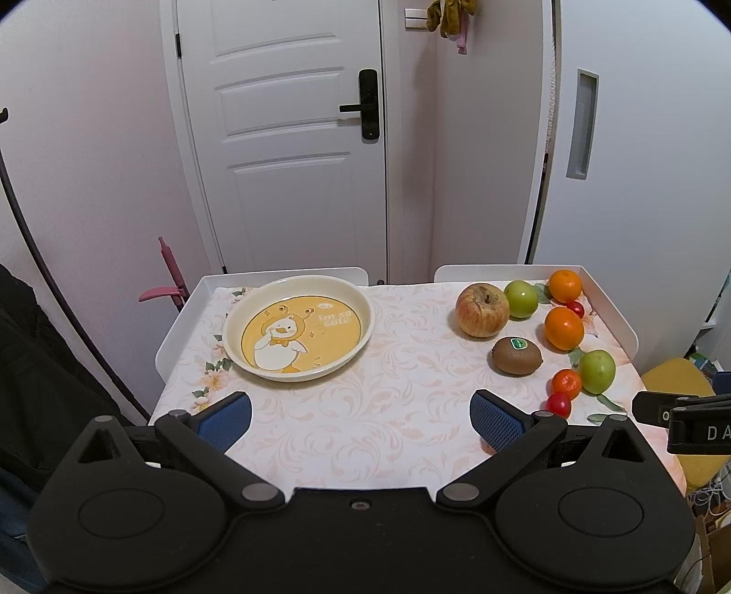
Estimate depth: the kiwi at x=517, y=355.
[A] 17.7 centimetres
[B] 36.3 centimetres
B
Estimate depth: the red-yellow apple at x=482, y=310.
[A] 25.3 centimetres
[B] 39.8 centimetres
B
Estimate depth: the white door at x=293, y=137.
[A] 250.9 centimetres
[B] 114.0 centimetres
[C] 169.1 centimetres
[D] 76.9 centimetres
B
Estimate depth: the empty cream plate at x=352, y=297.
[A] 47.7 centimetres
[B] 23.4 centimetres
A
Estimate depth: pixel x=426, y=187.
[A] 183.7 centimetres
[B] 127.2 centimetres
B
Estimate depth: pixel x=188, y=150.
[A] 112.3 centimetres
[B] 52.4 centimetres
A
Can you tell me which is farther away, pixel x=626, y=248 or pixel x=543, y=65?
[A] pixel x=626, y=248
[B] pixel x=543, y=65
A
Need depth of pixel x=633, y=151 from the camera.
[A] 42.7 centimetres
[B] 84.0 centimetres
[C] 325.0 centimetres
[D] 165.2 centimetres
A
